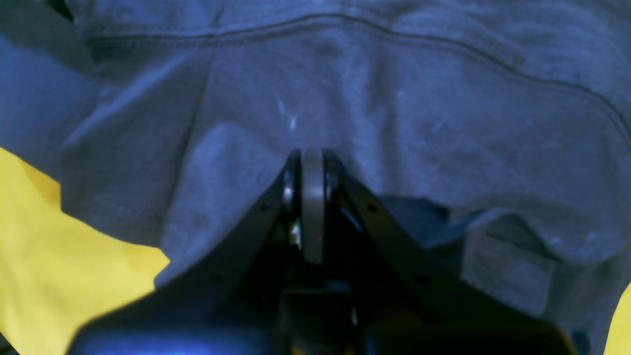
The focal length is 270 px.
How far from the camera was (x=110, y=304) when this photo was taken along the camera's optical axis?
0.140 meters

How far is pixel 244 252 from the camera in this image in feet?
0.210

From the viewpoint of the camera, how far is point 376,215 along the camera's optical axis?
0.080 m

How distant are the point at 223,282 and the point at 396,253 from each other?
4.0 cm

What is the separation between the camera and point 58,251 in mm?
140

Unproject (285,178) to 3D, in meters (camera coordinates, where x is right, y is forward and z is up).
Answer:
(-0.011, 0.096, 0.000)

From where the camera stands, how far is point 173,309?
47 mm

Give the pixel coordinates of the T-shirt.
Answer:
(395, 108)

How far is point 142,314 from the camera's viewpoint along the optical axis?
0.046 meters

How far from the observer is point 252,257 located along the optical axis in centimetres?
6.2

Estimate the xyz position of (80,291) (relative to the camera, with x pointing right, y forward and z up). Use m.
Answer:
(-0.124, 0.141, -0.060)

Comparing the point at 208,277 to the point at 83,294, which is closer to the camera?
the point at 208,277

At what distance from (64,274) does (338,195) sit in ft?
0.507

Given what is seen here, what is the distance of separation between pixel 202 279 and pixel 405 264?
0.044 m

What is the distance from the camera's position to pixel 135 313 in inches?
1.82

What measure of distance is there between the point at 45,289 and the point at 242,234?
151mm
